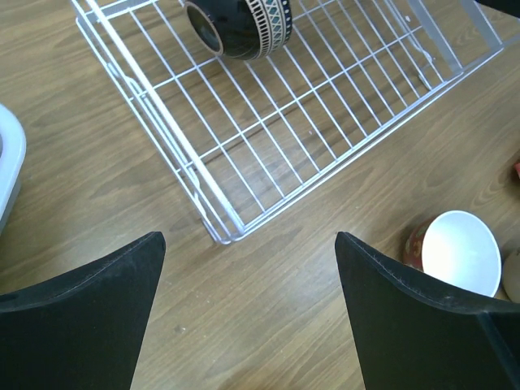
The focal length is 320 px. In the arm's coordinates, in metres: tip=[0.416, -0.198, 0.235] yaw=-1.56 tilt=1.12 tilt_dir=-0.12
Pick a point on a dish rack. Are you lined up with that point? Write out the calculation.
Dish rack: at (249, 134)
Where the gripper would land, going straight down: (204, 258)
Gap right in the picture ≈ 0.048 m
Gap up in the picture ≈ 0.148 m
Picture right, in the arm's axes = (cos(yaw), sin(yaw)) = (cos(-1.56), sin(-1.56)) = (0.011, -1.000)
Picture up, in the arm's axes = (-sin(yaw), cos(yaw)) = (1.000, 0.011)
Move = gap right × picture right + gap up × picture up = 0.048 × (0.011, -1.000) + 0.148 × (1.000, 0.011) = (0.149, -0.046) m
Target = tip + move = (0.416, -0.198) + (0.149, -0.046) = (0.565, -0.244) m
Distance to move = √(0.149² + (-0.046)²) = 0.156 m
Lined up (within 0.02 m)? 0.156 ≥ 0.02, so no
